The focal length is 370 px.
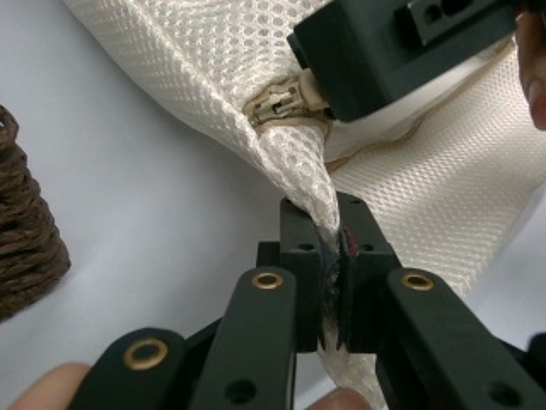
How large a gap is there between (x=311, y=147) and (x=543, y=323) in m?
0.14

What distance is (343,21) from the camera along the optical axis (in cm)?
7.0

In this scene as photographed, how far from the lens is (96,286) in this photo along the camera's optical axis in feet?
0.40

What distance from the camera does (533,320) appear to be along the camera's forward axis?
0.507ft

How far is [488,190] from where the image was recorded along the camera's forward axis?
185 millimetres

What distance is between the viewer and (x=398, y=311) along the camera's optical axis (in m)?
0.06

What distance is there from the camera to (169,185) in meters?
0.15

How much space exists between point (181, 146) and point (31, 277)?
0.08 m

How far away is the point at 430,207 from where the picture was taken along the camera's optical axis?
169 millimetres

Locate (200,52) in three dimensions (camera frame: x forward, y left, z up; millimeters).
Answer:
(106, 21, 44)

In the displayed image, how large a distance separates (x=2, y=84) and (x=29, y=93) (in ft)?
0.04

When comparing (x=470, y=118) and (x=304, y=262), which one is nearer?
(x=304, y=262)

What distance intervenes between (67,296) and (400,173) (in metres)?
0.14

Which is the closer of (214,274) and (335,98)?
(335,98)

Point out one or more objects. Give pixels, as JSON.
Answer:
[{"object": "mesh bag", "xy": [328, 233]}]

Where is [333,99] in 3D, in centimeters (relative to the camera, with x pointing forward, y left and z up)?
(8.2, -1.4, 2.3)

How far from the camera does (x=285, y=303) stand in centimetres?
6.3

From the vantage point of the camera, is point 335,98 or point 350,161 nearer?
point 335,98
